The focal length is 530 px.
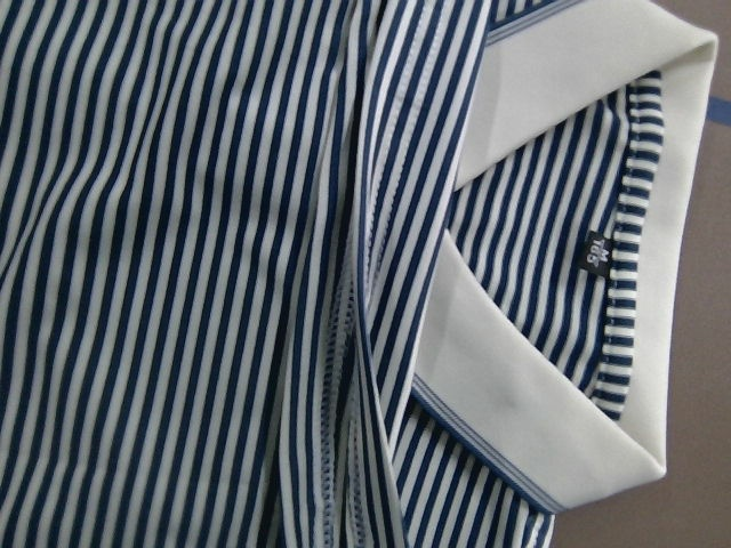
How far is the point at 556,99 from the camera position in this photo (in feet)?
0.621

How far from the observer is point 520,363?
181 mm

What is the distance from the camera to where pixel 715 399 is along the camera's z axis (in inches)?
7.94

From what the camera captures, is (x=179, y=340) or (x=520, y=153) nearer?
(x=179, y=340)

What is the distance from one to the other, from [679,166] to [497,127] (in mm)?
72

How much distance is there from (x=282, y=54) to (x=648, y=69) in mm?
131

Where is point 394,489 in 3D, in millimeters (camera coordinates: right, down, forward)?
(8, 66, 160)

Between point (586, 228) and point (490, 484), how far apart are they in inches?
3.82

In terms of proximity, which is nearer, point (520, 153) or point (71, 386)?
point (71, 386)

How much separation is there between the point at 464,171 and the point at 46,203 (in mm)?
136

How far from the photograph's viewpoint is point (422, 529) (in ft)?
0.587

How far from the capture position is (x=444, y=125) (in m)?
0.175

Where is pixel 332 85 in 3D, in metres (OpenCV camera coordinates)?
(-0.011, -0.063, 0.177)

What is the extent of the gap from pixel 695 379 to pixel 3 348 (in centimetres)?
24.0

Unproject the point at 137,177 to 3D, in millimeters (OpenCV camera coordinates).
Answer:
(-73, -30, 168)

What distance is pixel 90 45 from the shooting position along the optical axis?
168mm

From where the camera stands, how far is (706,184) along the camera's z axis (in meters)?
0.205

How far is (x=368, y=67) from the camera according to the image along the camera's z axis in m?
0.174

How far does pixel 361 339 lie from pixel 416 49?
3.84 inches

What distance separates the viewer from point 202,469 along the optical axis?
168mm
